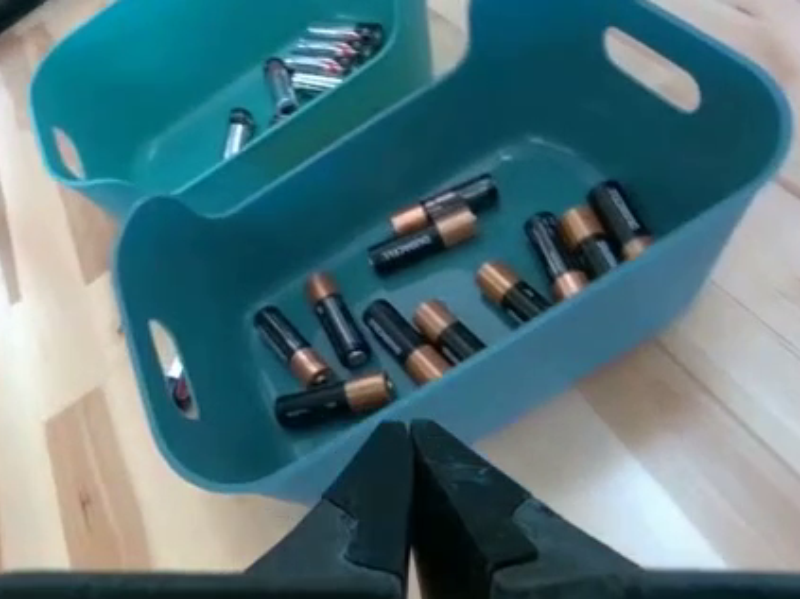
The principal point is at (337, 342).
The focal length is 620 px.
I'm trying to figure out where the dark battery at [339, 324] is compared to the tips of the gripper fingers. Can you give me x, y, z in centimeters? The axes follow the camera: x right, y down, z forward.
(-1.1, -2.7, 15.4)
